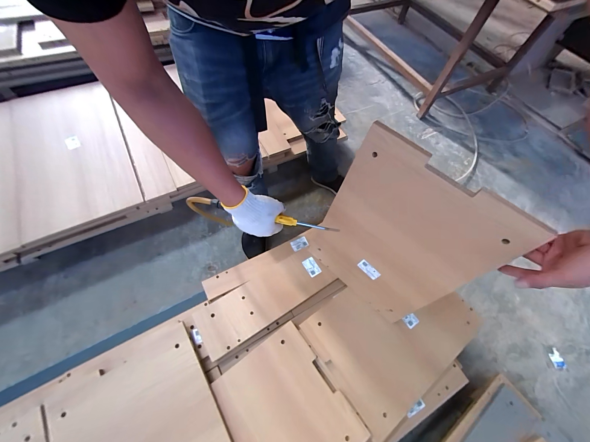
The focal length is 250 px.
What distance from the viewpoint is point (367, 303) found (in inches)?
29.94

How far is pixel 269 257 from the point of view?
33.52 inches

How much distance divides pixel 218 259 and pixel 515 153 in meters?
1.653

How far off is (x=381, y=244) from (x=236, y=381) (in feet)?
1.647

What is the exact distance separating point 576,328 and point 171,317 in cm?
147.7

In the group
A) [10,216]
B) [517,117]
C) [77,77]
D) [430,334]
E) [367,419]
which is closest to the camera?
[367,419]

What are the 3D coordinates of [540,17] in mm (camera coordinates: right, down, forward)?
(1705, -1413, 1729)

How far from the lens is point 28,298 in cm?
84.9

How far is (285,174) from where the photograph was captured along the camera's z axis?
3.927 ft

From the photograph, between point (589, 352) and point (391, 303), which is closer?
point (391, 303)

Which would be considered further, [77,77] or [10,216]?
[77,77]

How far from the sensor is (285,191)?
1173 mm

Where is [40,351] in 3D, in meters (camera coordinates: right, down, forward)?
(-0.800, 0.412, 0.784)

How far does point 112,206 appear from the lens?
835 millimetres

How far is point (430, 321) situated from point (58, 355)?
1.146 m

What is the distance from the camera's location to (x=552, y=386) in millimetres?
873

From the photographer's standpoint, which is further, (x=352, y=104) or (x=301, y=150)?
(x=352, y=104)

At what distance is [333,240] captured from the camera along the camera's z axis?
2.311 feet

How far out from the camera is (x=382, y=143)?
1.545ft

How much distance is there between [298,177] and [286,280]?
580 millimetres

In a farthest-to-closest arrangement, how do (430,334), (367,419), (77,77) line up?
1. (77,77)
2. (430,334)
3. (367,419)

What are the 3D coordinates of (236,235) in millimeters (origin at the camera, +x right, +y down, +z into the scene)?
(-247, 59, 1043)

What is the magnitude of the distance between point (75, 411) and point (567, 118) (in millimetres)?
2460
